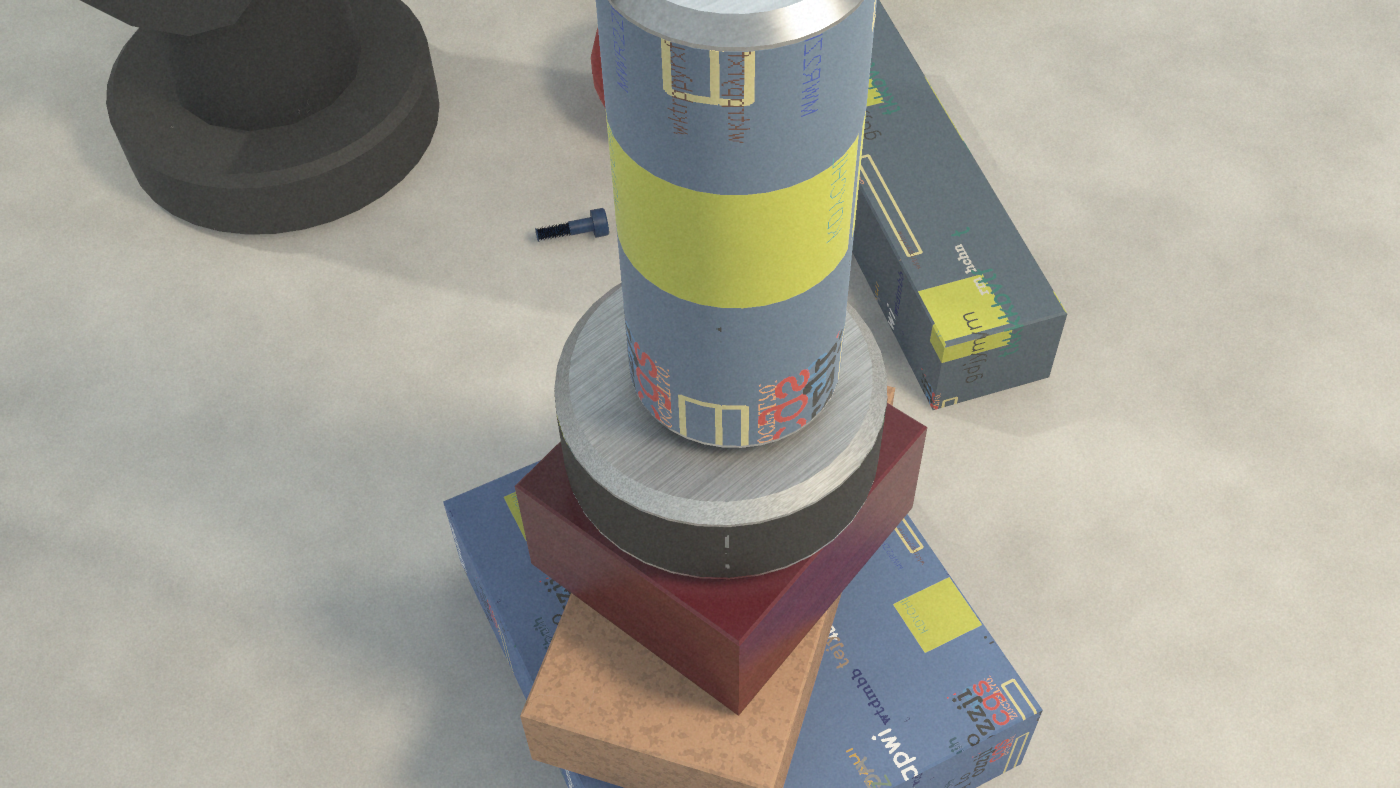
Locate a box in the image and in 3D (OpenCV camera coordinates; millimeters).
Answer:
[944, 244], at (90, -55, 560)

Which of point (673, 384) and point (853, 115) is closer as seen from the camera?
point (853, 115)

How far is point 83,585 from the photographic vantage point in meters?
0.529

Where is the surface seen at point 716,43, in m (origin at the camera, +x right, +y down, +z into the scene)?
(0.003, -0.061, 0.264)

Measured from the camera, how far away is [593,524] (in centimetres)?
40.0

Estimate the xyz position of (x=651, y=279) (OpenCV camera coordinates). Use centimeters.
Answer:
(-1.0, -2.5, 32.7)

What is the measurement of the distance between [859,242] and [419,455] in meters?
0.189

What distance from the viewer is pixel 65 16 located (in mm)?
702

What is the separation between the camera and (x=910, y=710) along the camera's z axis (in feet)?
1.477

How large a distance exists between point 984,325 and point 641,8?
0.968ft

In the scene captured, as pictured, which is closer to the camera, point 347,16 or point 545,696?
point 545,696

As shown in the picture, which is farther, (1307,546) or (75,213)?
(75,213)

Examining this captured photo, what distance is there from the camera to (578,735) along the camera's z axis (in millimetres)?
415

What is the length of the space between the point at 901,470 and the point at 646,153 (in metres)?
0.156

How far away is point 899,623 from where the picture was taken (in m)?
0.467

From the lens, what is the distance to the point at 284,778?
19.15 inches

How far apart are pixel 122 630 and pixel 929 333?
0.979 ft

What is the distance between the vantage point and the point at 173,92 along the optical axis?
0.621 metres
